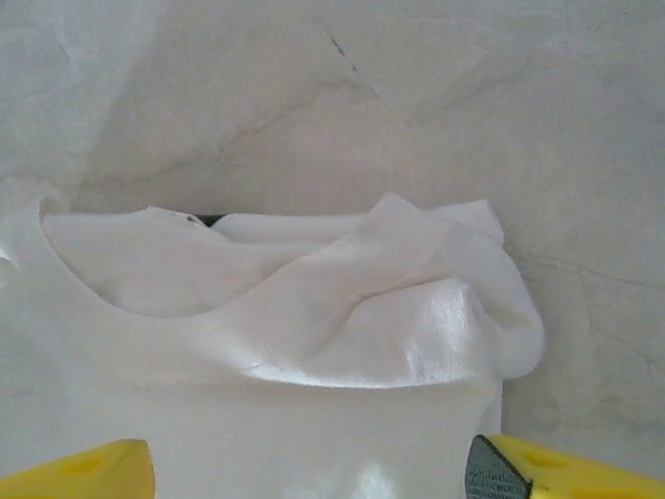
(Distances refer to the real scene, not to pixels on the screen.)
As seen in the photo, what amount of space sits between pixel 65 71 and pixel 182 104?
8.7cm

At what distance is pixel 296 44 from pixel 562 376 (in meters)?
0.153

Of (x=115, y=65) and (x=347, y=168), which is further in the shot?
(x=115, y=65)

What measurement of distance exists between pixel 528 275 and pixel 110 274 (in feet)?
0.518

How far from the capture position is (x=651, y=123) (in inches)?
5.89

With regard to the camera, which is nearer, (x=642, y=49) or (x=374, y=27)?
(x=642, y=49)

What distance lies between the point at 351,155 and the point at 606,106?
0.082m

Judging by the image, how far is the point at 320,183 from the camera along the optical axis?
0.194m

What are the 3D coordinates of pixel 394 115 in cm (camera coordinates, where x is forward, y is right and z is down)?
(18.3, 2.2, -4.7)

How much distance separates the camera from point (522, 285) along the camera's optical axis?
15.9 centimetres

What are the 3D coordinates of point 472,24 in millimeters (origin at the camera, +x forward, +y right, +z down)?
(172, 46, -74)

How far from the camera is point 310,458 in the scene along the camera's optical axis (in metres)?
0.162

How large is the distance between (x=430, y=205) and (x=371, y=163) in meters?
0.027

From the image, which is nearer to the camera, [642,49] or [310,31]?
[642,49]

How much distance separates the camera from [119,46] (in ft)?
0.798

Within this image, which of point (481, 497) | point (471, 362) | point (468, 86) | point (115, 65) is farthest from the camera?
point (115, 65)

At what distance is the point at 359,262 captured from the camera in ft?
0.563

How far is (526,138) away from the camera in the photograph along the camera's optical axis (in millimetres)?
164

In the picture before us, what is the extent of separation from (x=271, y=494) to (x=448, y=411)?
0.063 m

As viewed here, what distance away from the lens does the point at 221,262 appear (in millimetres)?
190

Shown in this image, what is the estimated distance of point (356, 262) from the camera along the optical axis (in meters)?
0.172

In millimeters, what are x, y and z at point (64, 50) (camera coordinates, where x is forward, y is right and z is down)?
(261, -142, -105)

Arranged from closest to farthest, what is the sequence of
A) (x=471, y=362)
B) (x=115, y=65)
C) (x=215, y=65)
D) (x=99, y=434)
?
1. (x=471, y=362)
2. (x=99, y=434)
3. (x=215, y=65)
4. (x=115, y=65)
